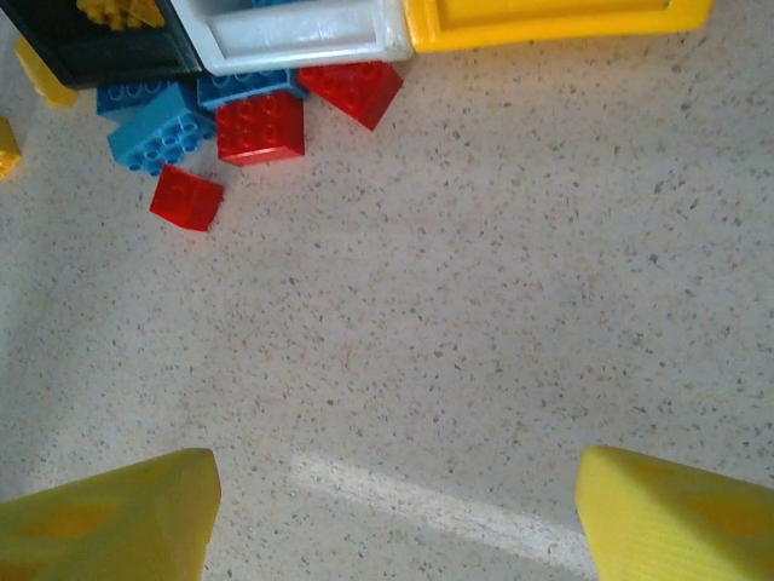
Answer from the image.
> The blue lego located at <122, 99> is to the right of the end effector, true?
no
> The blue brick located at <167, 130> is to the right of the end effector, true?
no
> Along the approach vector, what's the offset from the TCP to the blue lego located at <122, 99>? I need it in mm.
257 mm
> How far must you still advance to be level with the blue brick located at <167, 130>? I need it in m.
0.226 m
